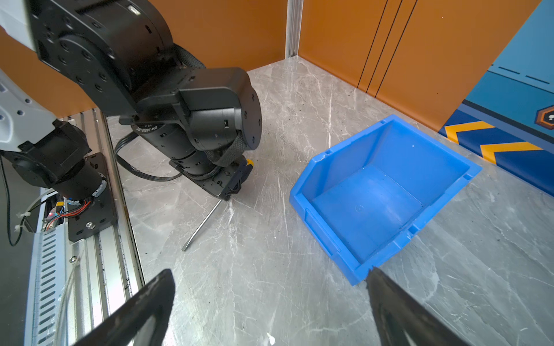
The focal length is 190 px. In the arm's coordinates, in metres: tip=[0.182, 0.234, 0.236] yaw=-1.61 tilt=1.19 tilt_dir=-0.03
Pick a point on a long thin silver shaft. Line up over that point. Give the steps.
Long thin silver shaft: pixel (206, 218)
Where the gripper would land: (269, 324)
Error right in the image ≈ -0.116 m
Error up in the image ≈ 0.147 m
Image right, in the arm's axes = (cos(yaw), sin(yaw)) = (cos(-1.61), sin(-1.61)) = (-0.039, -0.999)
Image up, in the arm's axes = (-sin(yaw), cos(yaw)) = (0.999, -0.039)
Move = error right × image right + error up × image up = -0.116 × (-0.039, -0.999) + 0.147 × (0.999, -0.039) = (0.151, 0.110) m
Goal = tip + move = (0.182, 0.234) + (0.151, 0.110) = (0.333, 0.344) m
Distance to move = √(0.151² + 0.110²) = 0.187 m
Lined up before the move (within 0.02 m)? 0.187 ≥ 0.02, so no
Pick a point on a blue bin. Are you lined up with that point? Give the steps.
Blue bin: pixel (372, 189)
Where the gripper would land: (269, 324)
Error right in the image ≈ 0.209 m
Error up in the image ≈ 0.204 m
Image right, in the arm's axes = (cos(yaw), sin(yaw)) = (cos(-1.61), sin(-1.61)) = (-0.039, -0.999)
Image up, in the arm's axes = (-sin(yaw), cos(yaw)) = (0.999, -0.039)
Move = error right × image right + error up × image up = 0.209 × (-0.039, -0.999) + 0.204 × (0.999, -0.039) = (0.196, -0.217) m
Goal = tip + move = (0.182, 0.234) + (0.196, -0.217) = (0.378, 0.017) m
Distance to move = √(0.196² + (-0.217)²) = 0.292 m
Lined up (within 0.02 m)? 0.292 ≥ 0.02, so no
